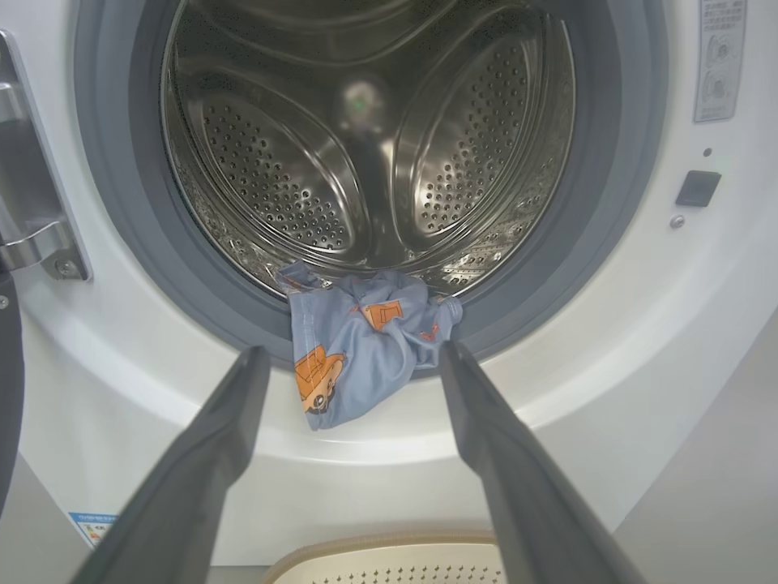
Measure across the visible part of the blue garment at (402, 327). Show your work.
Physical span ~ 13.2 cm
Endpoints: (294, 348), (461, 316)
Span in pixels = sqrt((461 - 294)**2 + (348 - 316)**2) = 170 px
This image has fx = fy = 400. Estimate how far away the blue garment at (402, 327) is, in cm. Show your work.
Depth = focal length * physical span / span in pixels = 400 * 13.2 / 170 = 31.1 cm
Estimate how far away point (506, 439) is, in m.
0.07
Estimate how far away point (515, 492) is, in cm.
6.6
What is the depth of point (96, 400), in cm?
29.7
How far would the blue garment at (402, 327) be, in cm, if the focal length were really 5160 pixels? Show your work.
Depth = focal length * physical span / span in pixels = 5160 * 13.2 / 170 = 400.7 cm
